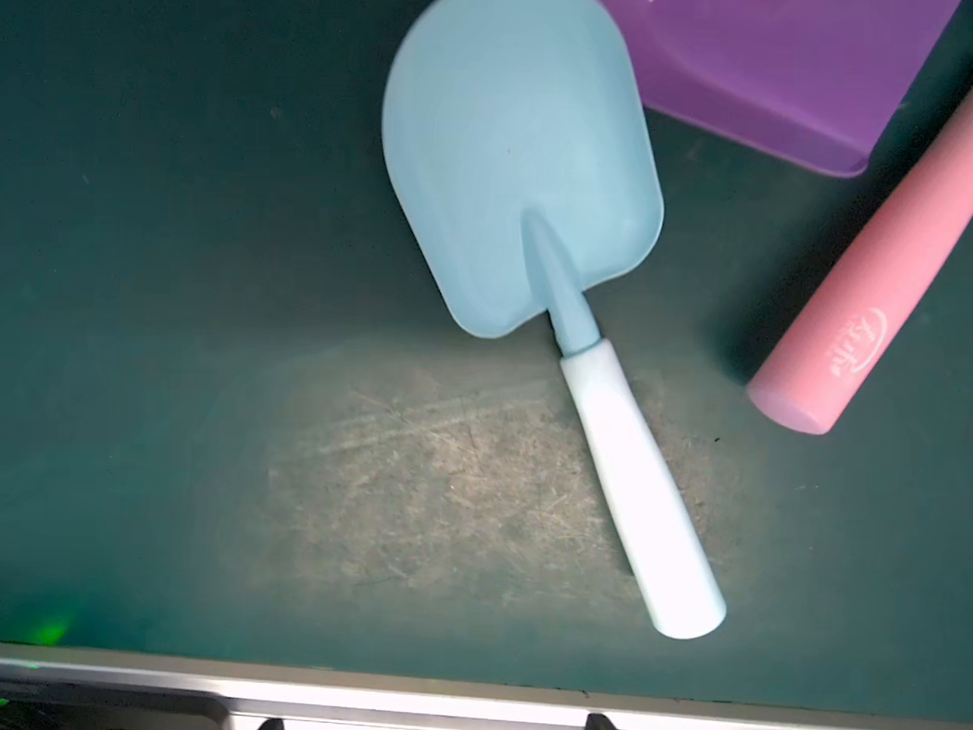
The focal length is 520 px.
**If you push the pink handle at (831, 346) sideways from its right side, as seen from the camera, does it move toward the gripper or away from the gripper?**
toward the gripper

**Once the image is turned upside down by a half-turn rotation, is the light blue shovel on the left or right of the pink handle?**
right

